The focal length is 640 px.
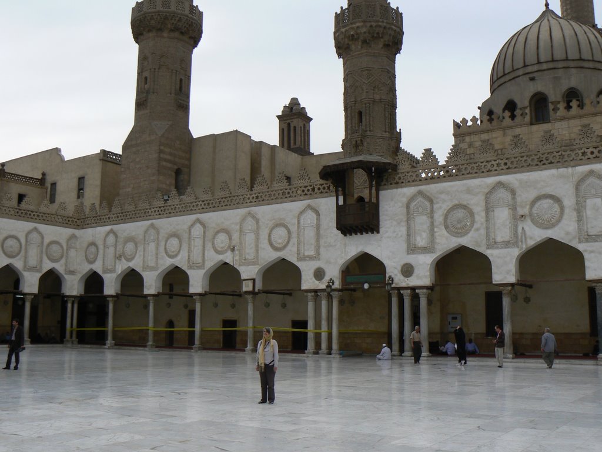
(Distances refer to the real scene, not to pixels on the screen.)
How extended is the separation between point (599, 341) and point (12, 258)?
72.0 feet

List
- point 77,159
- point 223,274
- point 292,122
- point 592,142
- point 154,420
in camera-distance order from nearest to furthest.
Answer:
point 154,420
point 592,142
point 223,274
point 77,159
point 292,122

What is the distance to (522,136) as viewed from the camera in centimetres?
2373

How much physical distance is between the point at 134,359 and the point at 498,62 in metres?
18.5

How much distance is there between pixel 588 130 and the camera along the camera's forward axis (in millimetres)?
17828

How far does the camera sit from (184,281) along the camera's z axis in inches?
1131

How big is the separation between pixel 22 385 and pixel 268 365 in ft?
17.0

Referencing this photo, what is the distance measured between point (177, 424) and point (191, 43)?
2614 cm

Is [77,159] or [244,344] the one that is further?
[77,159]

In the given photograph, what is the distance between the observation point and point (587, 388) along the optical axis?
11.1 metres

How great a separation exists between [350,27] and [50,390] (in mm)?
17028

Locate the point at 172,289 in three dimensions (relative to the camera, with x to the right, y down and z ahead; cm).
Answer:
(-589, 293, 2914)

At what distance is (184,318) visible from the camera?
92.6 feet

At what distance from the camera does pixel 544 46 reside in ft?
81.8

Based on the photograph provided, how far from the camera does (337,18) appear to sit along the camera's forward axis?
24000 mm

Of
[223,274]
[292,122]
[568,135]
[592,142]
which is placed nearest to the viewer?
[592,142]

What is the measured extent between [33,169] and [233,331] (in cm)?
1678

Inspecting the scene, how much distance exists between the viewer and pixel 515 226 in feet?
60.2

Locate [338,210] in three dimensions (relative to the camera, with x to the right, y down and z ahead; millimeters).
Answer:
(1248, -513, 20906)

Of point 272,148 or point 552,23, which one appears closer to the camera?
point 552,23

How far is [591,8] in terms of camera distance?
32156 mm

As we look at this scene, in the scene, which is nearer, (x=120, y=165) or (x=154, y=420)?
(x=154, y=420)

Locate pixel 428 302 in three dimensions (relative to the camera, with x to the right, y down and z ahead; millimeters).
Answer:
(4508, 2705, 22391)
